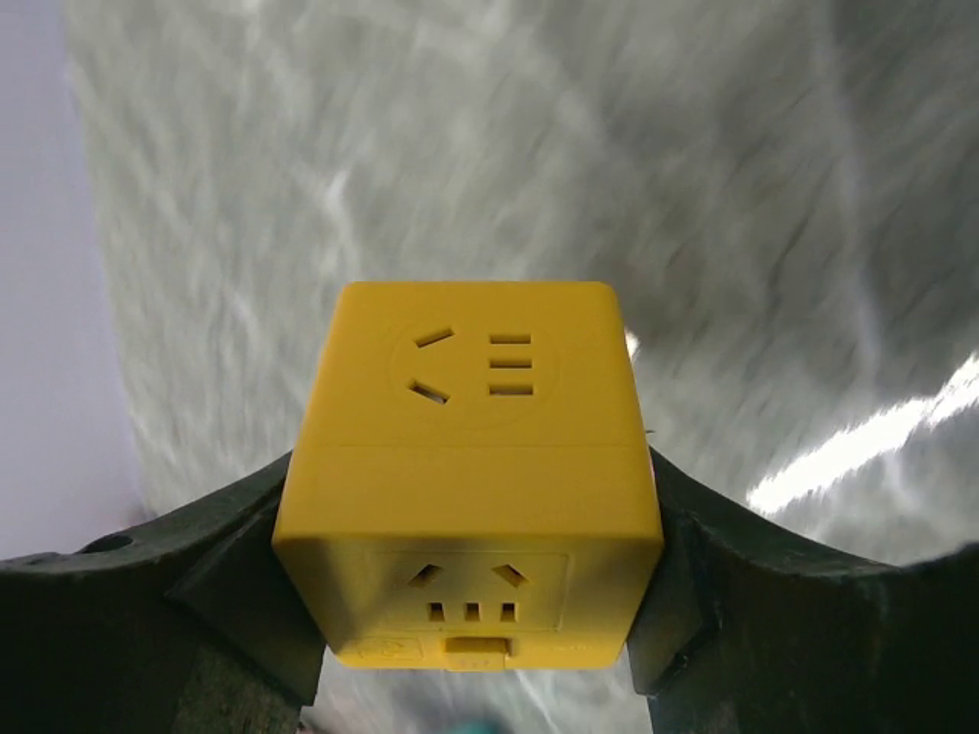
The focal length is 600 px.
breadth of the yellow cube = 5.7cm
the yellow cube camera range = 8.7cm
